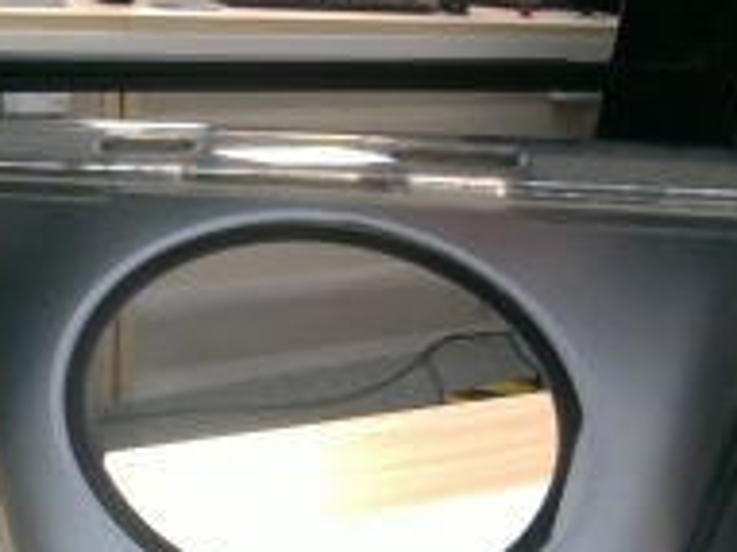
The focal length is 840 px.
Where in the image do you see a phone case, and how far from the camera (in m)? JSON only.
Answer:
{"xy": [360, 496], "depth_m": 0.423}

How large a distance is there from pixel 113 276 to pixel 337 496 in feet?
1.21

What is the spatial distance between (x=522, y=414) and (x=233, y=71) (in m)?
0.66

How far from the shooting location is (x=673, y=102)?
142.7 cm

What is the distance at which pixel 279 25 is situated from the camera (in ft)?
4.74

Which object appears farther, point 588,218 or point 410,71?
point 410,71

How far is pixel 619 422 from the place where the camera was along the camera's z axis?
7.7 cm

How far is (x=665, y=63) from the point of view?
1397 millimetres

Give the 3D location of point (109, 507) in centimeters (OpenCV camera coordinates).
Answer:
(-2.5, 2.3, 7.9)

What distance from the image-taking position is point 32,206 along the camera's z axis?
64mm

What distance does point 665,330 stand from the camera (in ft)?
0.24

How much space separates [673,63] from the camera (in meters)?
1.40

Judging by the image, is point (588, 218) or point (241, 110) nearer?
point (588, 218)

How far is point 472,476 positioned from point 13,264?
0.42 m

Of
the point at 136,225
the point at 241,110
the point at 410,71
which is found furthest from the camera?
the point at 241,110

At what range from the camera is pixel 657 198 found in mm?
69

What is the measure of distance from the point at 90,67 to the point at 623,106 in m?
0.84

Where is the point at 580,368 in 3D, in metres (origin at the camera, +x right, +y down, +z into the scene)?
(0.017, 0.008, 0.075)
